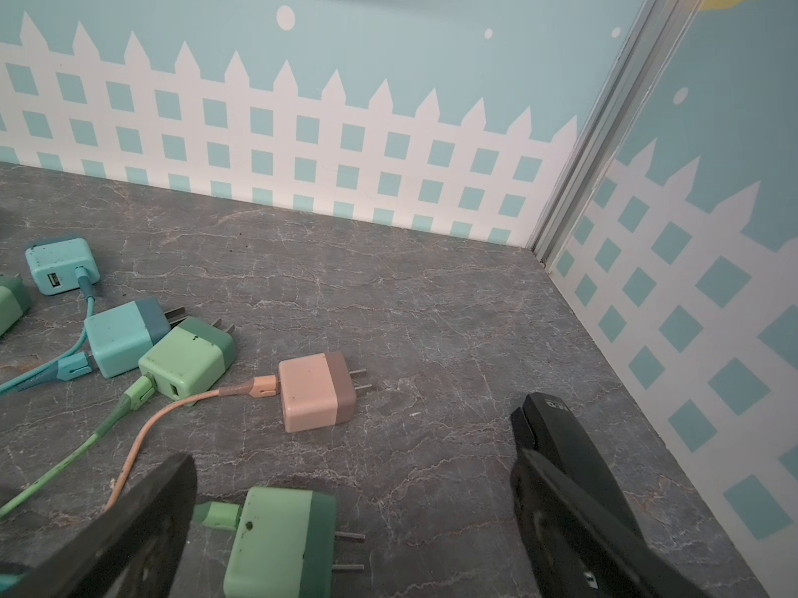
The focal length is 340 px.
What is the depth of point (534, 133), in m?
0.444
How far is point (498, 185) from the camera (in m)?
0.483
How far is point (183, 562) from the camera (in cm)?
16.3
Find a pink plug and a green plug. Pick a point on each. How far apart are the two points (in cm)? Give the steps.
Pink plug: pixel (317, 392), depth ≈ 21.2 cm
Green plug: pixel (281, 543), depth ≈ 15.3 cm
Gap across the image ≈ 4.9 cm
Depth gap = 21.2 - 15.3 = 5.9 cm
Total distance = √(gap across the image² + depth gap²) = √(4.9² + 5.9²) = 7.7 cm
